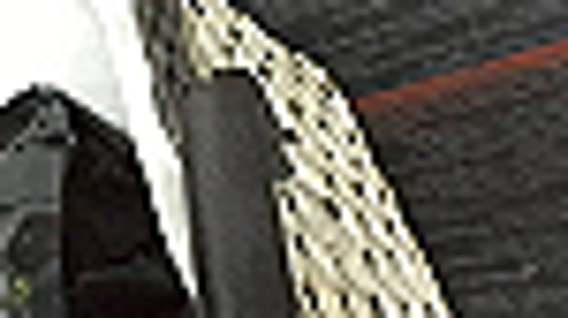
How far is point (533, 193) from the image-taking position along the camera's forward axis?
1.108ft

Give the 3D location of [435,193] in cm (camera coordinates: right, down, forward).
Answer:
(7.1, 1.6, 35.3)

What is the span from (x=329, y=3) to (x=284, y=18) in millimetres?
27

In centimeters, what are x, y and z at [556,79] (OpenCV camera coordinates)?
(11.9, -3.7, 33.1)

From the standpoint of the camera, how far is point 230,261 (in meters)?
0.13

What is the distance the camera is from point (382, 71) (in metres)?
0.36

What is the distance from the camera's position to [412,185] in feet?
1.17

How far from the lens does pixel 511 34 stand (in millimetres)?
336

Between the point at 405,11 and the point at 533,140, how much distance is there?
84 millimetres

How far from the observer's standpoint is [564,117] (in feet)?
1.08

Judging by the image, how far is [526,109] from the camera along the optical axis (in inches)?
13.24

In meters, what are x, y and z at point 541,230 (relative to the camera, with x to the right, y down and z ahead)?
(0.112, 0.031, 0.337)

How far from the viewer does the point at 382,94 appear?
0.36 meters

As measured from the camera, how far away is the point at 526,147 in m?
0.34
